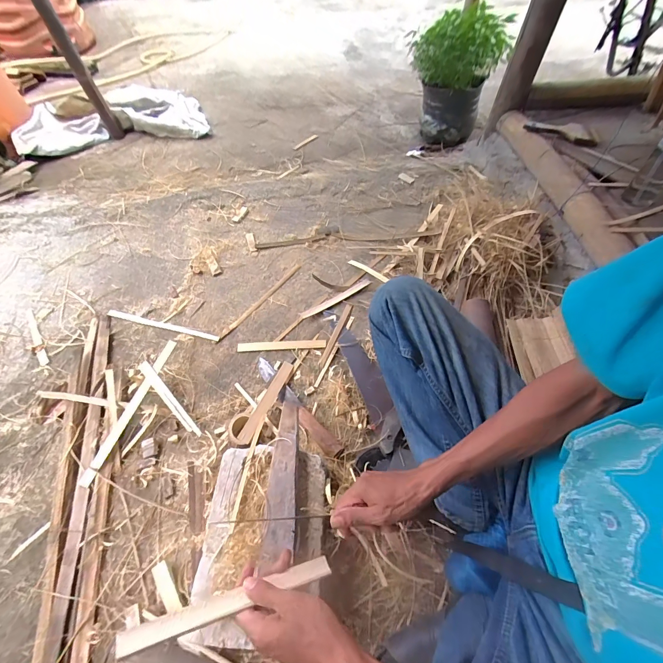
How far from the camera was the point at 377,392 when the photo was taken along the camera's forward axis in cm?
77.5

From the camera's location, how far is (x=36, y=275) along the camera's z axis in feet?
3.390

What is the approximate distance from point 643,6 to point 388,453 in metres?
1.459

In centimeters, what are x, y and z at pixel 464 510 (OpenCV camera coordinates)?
(21.4, 28.8, 55.3)

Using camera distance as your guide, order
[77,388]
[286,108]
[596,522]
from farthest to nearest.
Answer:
[286,108]
[77,388]
[596,522]

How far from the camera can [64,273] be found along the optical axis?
3.396ft

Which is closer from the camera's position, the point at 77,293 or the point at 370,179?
the point at 77,293

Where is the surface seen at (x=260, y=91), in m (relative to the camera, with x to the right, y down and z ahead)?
(-0.371, -1.252, 1.787)

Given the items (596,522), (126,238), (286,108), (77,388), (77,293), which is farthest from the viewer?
(286,108)

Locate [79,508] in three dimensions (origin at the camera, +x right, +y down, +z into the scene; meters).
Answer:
(-0.484, 0.341, 0.659)

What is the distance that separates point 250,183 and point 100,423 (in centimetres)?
94.9

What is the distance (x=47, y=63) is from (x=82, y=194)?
1.147 m

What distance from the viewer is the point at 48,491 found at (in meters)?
0.702

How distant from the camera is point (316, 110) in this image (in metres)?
1.655

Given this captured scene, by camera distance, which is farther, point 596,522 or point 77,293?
point 77,293

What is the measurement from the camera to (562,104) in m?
1.102

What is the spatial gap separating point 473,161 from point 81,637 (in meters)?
1.615

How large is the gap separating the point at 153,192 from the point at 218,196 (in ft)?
0.951

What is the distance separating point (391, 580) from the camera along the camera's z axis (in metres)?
0.587

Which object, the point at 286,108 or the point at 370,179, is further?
the point at 286,108

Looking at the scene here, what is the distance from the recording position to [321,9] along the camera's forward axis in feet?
6.811

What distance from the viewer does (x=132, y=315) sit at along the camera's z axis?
0.945 metres

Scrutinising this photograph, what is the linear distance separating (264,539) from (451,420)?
1.155ft
